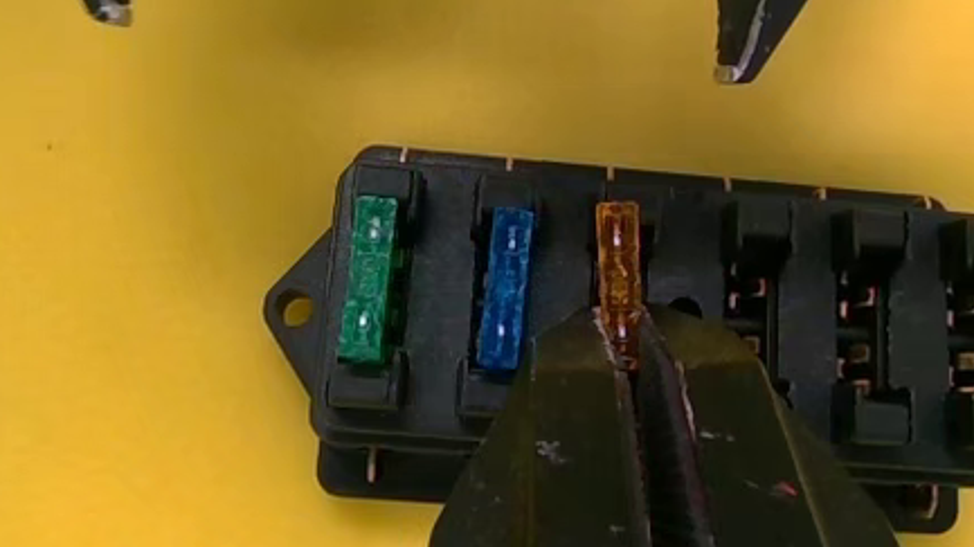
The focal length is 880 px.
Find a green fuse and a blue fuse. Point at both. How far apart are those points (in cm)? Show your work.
Green fuse: pixel (365, 298), depth ≈ 11.3 cm
Blue fuse: pixel (500, 289), depth ≈ 11.6 cm
Offset across the image ≈ 1.7 cm
Depth offset = 11.6 - 11.3 = 0.3 cm
Straight-line distance = sqrt(offset across the image^2 + depth offset^2) = sqrt(1.7^2 + 0.3^2) = 1.7 cm
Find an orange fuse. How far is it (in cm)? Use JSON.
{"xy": [615, 237], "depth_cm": 11.0}
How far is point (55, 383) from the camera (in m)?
0.126
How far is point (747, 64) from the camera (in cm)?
10.6
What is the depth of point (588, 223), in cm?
12.3
